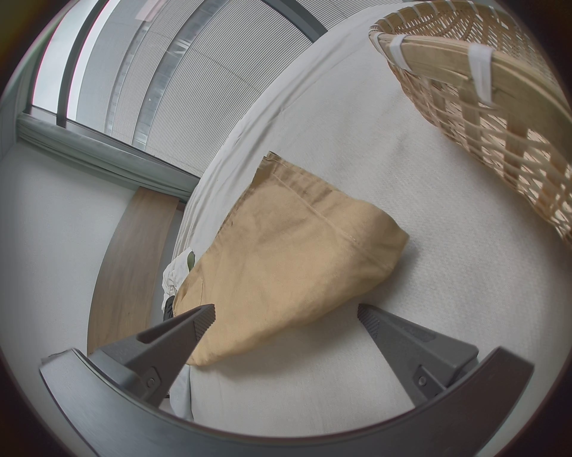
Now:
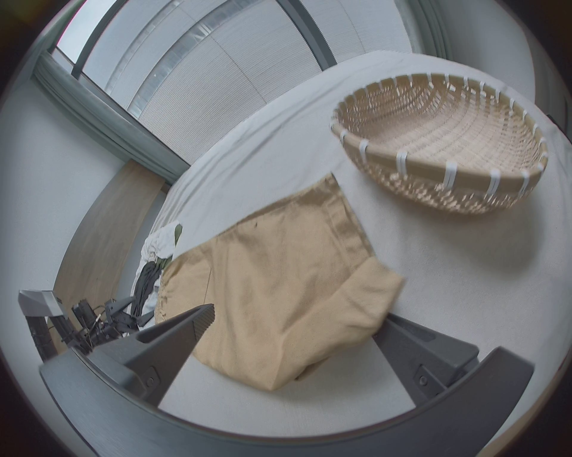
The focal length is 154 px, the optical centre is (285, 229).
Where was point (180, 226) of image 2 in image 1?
[192, 254]
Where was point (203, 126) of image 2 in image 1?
[201, 135]
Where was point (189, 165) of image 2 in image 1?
[199, 179]
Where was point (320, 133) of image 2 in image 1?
[340, 98]
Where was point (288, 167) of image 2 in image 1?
[303, 162]
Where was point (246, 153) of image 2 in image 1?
[245, 153]
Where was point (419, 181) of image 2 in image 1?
moved
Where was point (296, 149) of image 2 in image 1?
[309, 131]
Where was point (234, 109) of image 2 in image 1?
[229, 108]
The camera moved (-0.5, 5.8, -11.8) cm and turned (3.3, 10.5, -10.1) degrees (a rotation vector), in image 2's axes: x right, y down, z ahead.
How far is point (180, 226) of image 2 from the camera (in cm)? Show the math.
Same point in image 1: (192, 254)
Lens distortion: too large to triangulate
Depth ≈ 51.7 cm
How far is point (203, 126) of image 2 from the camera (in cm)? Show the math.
Same point in image 1: (201, 135)
Lens distortion: too large to triangulate
Depth ≈ 98.8 cm
